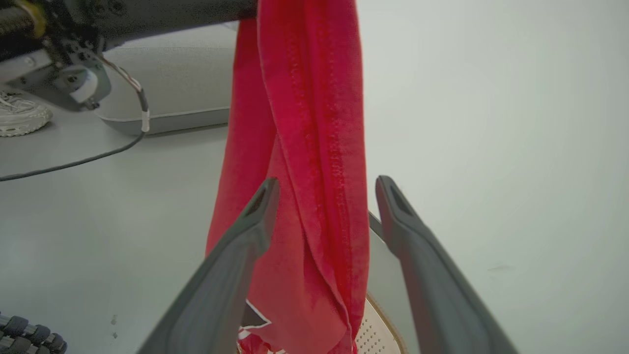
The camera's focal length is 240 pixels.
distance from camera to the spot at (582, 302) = 12.3 inches
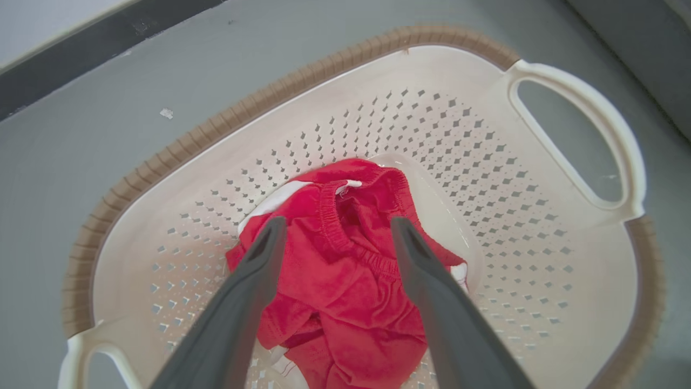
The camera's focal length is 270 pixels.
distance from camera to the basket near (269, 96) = 5.5 inches
